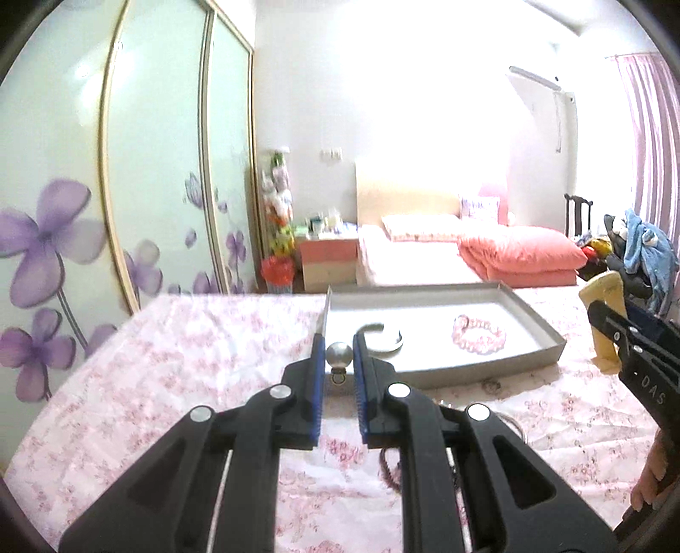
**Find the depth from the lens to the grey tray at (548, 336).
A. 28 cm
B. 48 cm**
A

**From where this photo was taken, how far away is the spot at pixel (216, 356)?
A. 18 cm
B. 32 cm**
B

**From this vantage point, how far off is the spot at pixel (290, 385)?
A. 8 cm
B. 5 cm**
A

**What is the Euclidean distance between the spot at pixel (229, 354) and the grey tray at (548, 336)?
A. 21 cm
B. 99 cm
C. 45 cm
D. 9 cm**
C

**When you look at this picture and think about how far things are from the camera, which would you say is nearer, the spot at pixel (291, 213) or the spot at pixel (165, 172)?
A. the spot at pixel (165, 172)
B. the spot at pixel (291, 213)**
A

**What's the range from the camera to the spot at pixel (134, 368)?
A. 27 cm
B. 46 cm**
A

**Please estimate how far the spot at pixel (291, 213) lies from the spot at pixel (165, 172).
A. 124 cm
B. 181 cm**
A

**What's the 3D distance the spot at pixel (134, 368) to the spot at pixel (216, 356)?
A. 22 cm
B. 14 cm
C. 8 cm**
B

